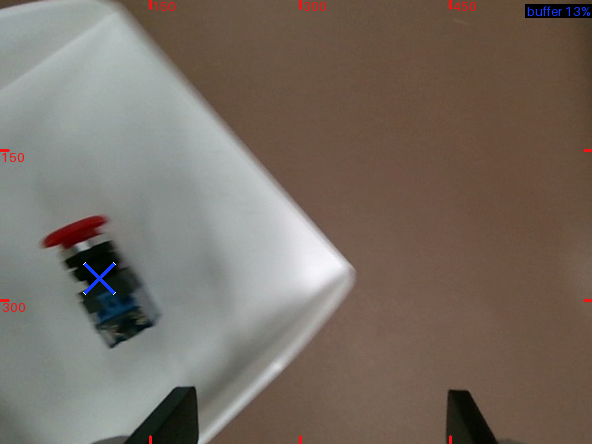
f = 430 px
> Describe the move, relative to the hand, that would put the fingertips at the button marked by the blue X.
Left by 15.3 cm, up by 2.6 cm, forward by 11.4 cm
